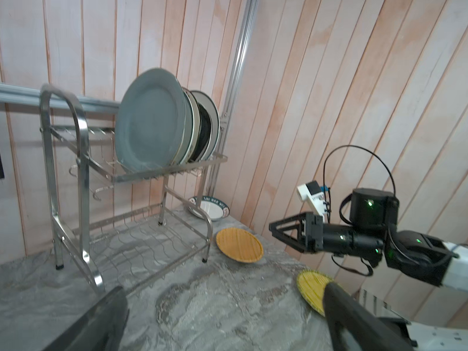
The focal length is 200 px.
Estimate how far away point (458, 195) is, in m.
0.546
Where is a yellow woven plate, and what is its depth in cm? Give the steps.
Pixel: (239, 245)
Edges: (217, 234), (262, 256)
Size in the image = √((262 - 217)² + (256 - 234)²) = 50 px
True size ≈ 17.8 cm
Distance = focal length · true size / size in the image = 200 · 17.8 / 50 = 71.2 cm
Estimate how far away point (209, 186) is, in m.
1.027
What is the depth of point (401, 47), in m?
0.576
